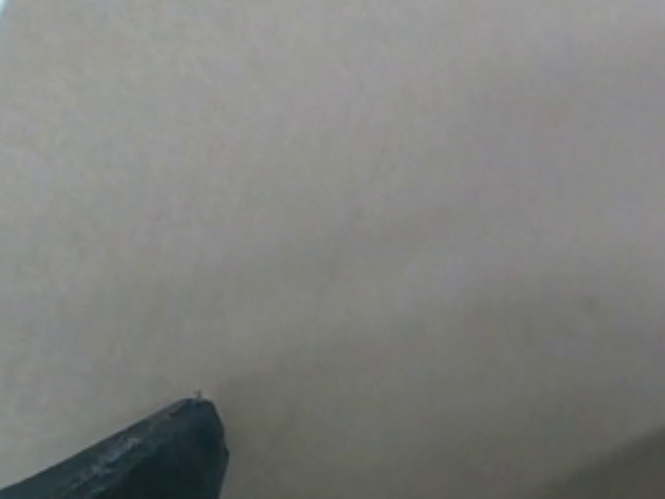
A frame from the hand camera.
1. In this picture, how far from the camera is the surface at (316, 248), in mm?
161 mm
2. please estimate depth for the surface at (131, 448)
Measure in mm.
128 mm
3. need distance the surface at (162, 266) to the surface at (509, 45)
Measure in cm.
6.3 cm
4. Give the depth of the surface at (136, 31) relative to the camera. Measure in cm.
16.3 cm
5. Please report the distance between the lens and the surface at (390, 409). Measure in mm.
161 mm
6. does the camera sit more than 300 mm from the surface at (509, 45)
No
